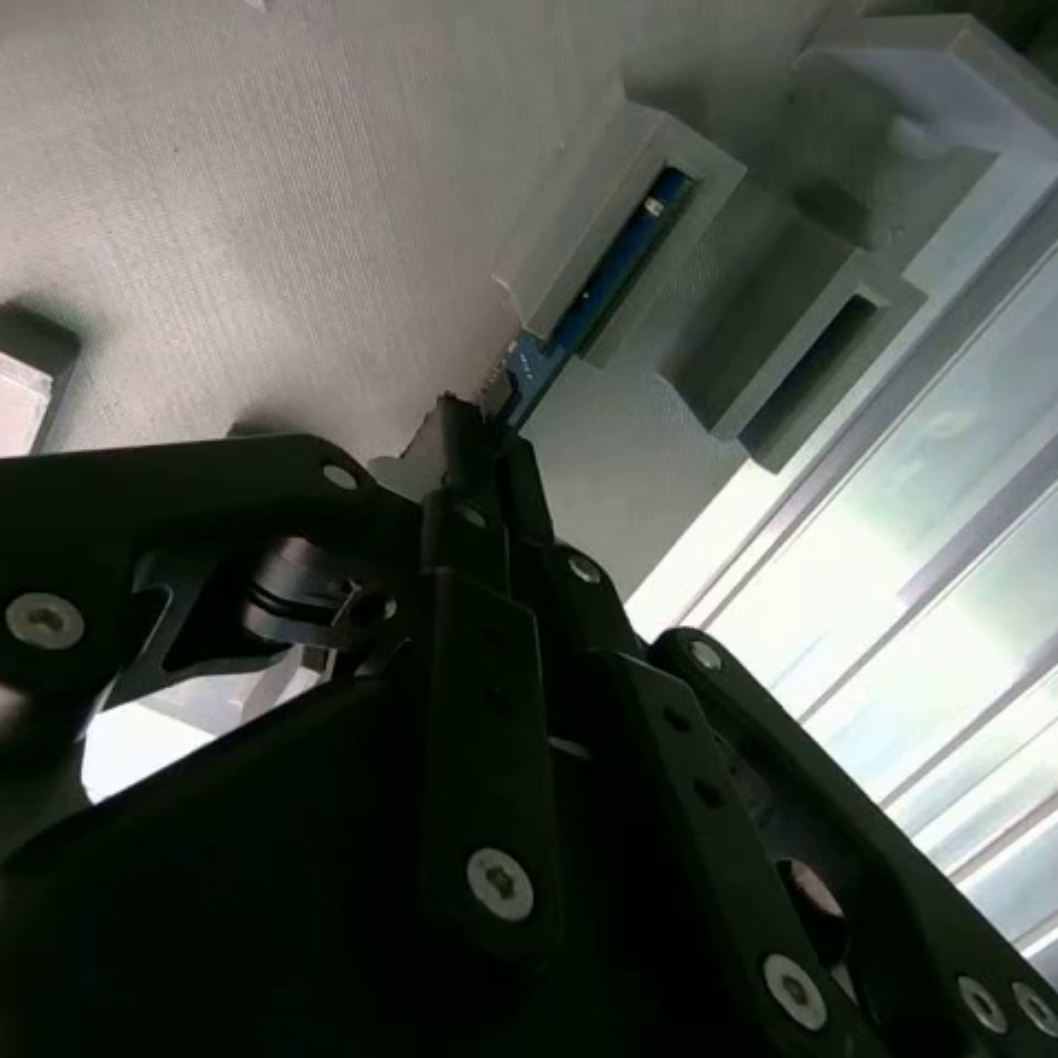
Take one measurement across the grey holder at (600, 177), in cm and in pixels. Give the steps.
Actual size ~ 3.4 cm
Edges: (535, 333), (679, 122)
Size in pixels = sqrt((679 - 535)**2 + (333 - 122)**2) = 255 px
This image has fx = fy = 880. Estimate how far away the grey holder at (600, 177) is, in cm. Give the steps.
Distance = focal length * actual size / size in pixels = 880 * 3.4 / 255 = 11.7 cm
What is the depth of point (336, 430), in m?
0.166
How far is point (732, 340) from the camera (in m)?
0.146
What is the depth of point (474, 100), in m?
0.138
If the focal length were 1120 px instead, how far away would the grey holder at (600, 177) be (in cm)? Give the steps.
Distance = focal length * actual size / size in pixels = 1120 * 3.4 / 255 = 14.9 cm
